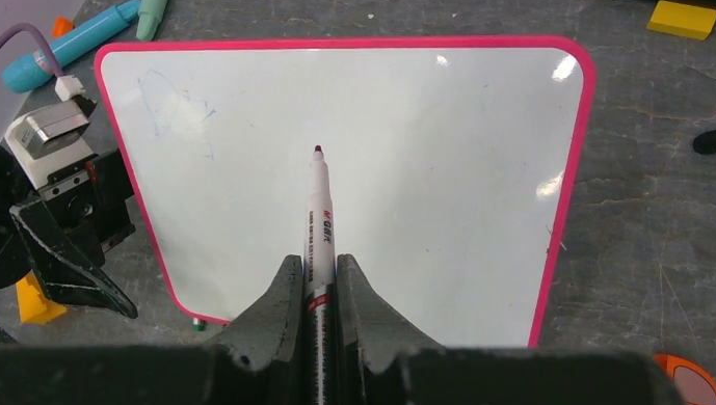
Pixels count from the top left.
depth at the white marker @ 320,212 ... 6.0 inches
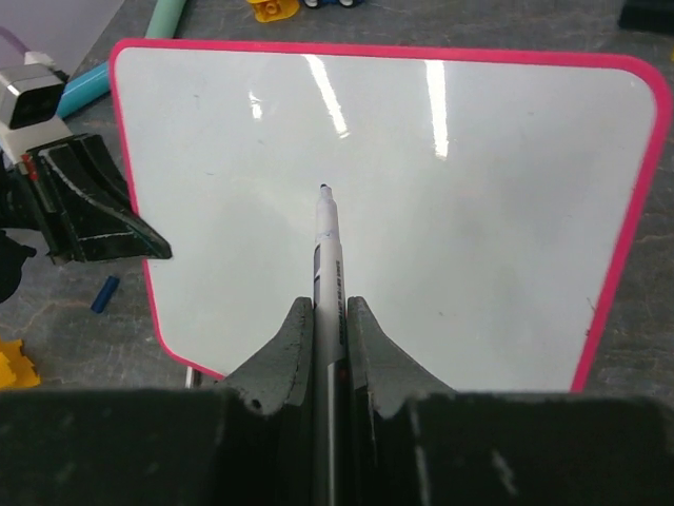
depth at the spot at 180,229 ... 14.1 inches
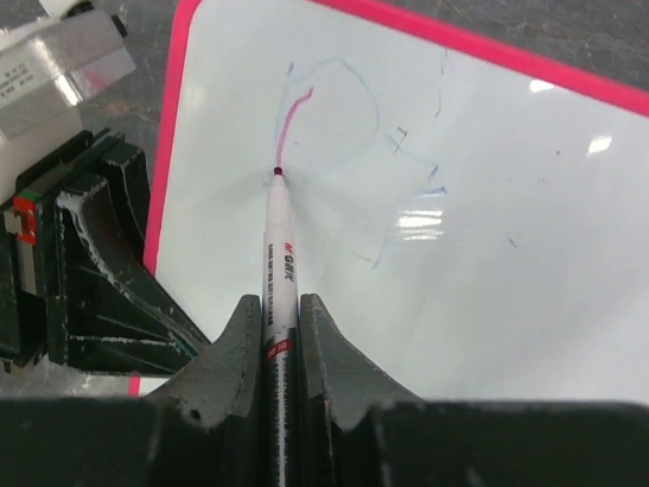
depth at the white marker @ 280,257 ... 5.7 inches
